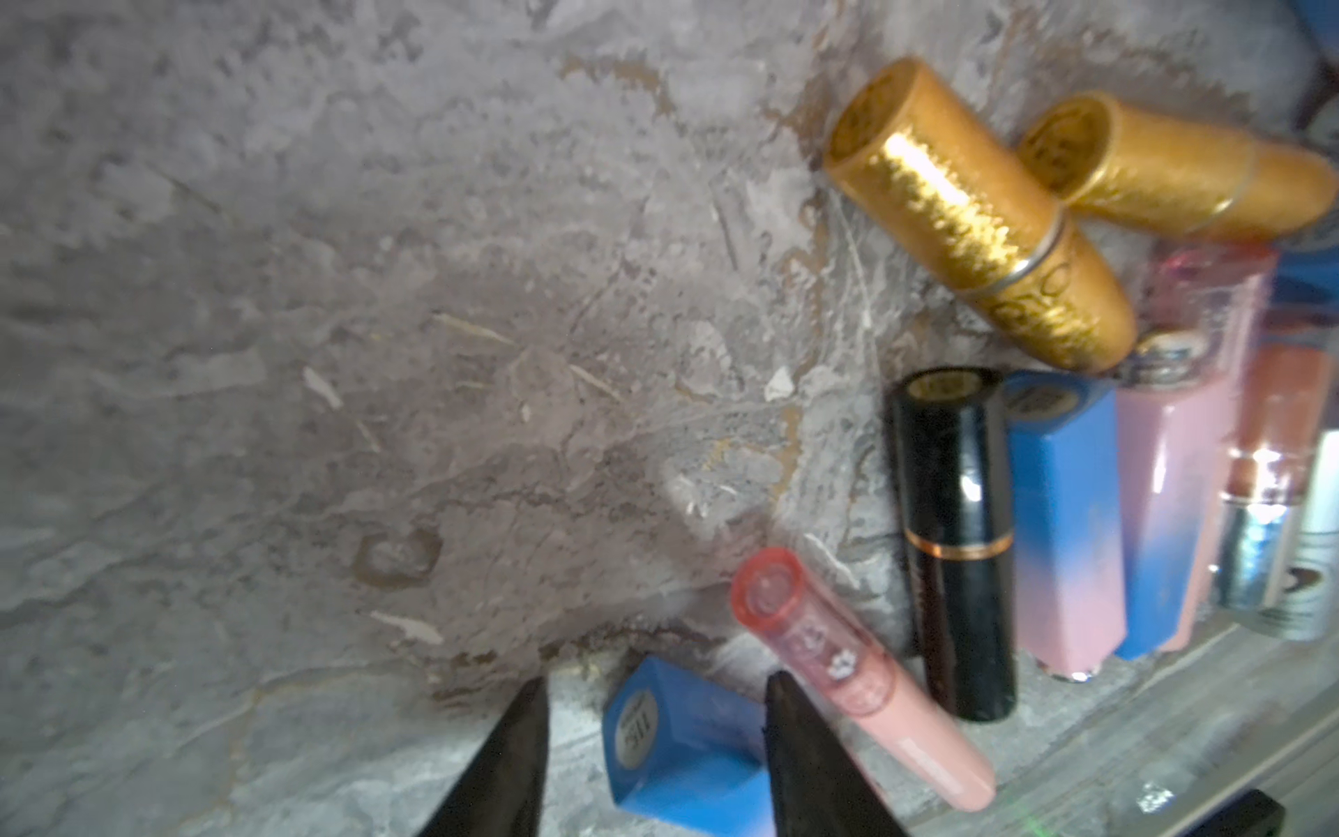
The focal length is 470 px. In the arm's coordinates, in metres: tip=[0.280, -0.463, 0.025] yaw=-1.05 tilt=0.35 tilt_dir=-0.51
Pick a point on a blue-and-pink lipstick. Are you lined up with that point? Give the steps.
Blue-and-pink lipstick: pixel (681, 752)
Going straight down, the gripper lands at: (657, 693)
Error right in the picture: about 0.001 m
Error up in the picture: about 0.000 m
Picture right, in the arm's axes = (cos(yaw), sin(yaw)) = (cos(-1.05), sin(-1.05)) = (0.498, -0.867)
Picture up, in the arm's axes = (-sin(yaw), cos(yaw)) = (0.867, 0.498)
Move = error right * picture right + error up * picture up = 0.001 * (0.498, -0.867) + 0.000 * (0.867, 0.498) = (0.000, -0.001) m
New position = tip + move = (0.280, -0.463) + (0.000, -0.001) = (0.280, -0.464) m
Distance to move = sqrt(0.000^2 + (-0.001)^2) = 0.001 m
Lined up (within 0.02 m)? 0.001 < 0.02, so yes
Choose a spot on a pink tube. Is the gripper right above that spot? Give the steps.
Pink tube: pixel (855, 681)
Going straight down, the gripper lands at: (657, 693)
Error right in the picture: about 0.041 m
Error up in the picture: about 0.001 m
Picture right, in the arm's axes = (cos(yaw), sin(yaw)) = (cos(-1.05), sin(-1.05)) = (0.498, -0.867)
Picture up, in the arm's axes = (-sin(yaw), cos(yaw)) = (0.867, 0.498)
Move = error right * picture right + error up * picture up = 0.041 * (0.498, -0.867) + 0.001 * (0.867, 0.498) = (0.021, -0.035) m
New position = tip + move = (0.280, -0.463) + (0.021, -0.035) = (0.301, -0.498) m
Distance to move = sqrt(0.021^2 + (-0.035)^2) = 0.041 m
Lined up (within 0.02 m)? 0.041 >= 0.02, so no
